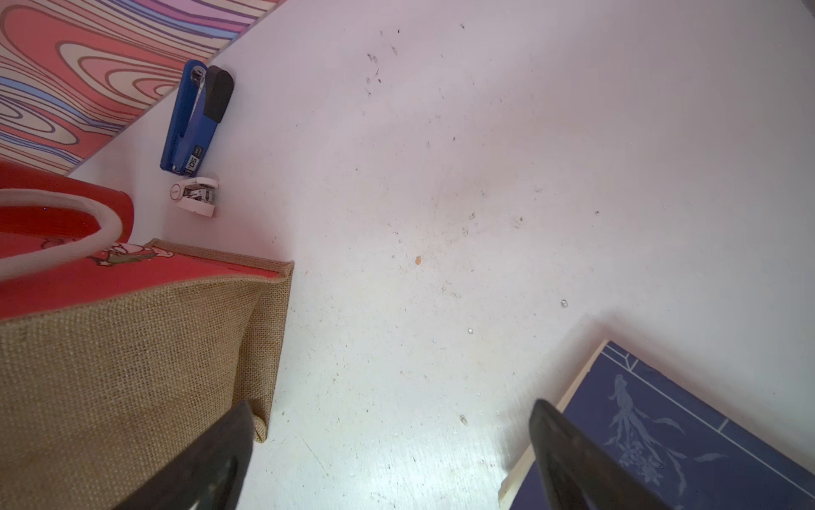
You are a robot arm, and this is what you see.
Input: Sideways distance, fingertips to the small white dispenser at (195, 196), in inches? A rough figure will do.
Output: Left 11 inches
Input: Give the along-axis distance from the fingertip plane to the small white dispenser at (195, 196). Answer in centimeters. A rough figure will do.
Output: 32 centimeters
